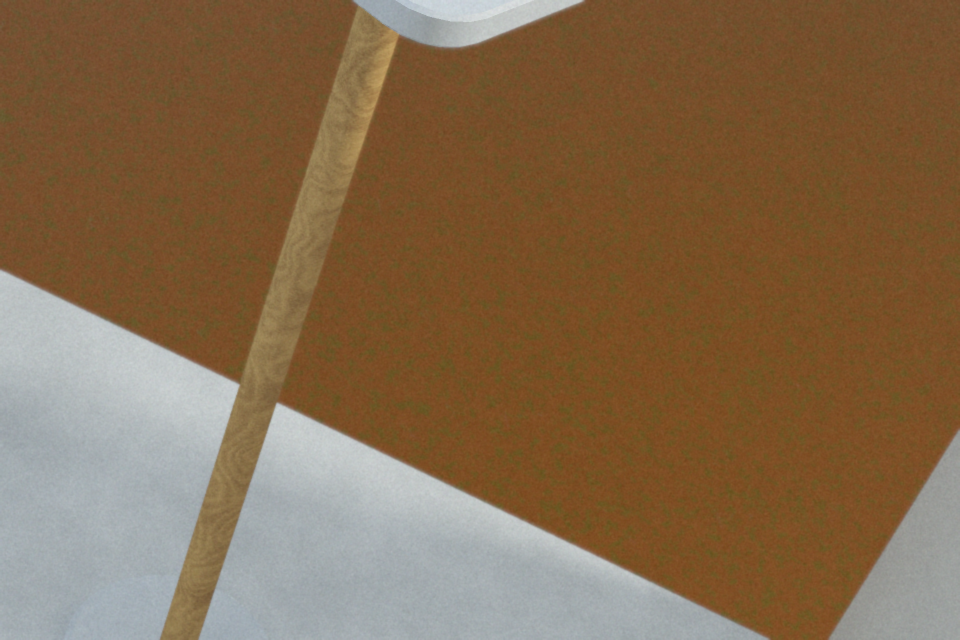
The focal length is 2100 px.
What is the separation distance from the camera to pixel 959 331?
237.8 centimetres

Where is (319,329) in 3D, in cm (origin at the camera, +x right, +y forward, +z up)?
(-15.7, 204.9, -0.9)

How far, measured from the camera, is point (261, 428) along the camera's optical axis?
1.840 ft

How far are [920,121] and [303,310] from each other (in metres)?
2.274

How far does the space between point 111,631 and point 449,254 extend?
5.201 ft

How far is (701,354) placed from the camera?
2203mm

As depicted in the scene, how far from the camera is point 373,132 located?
91.53 inches

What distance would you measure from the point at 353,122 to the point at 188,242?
1614 millimetres

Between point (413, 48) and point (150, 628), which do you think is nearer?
point (150, 628)

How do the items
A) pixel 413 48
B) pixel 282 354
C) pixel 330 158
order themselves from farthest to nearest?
1. pixel 413 48
2. pixel 282 354
3. pixel 330 158

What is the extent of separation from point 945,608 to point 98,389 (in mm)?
303

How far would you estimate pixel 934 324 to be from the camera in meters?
2.374

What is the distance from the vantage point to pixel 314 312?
81.33 inches

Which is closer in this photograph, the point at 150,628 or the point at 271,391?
the point at 271,391

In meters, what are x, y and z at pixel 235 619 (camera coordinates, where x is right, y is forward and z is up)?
(-0.075, 0.644, -0.092)

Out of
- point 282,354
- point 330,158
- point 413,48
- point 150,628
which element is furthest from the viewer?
point 413,48

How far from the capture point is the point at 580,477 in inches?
78.83

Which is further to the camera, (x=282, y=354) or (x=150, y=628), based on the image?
(x=150, y=628)

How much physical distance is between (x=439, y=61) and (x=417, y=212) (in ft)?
0.992

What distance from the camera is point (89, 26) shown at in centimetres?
231.3

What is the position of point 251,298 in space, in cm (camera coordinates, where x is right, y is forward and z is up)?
(-22.4, 205.3, 2.1)

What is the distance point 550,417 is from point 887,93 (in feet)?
3.000

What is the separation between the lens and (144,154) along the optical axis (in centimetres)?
217.2
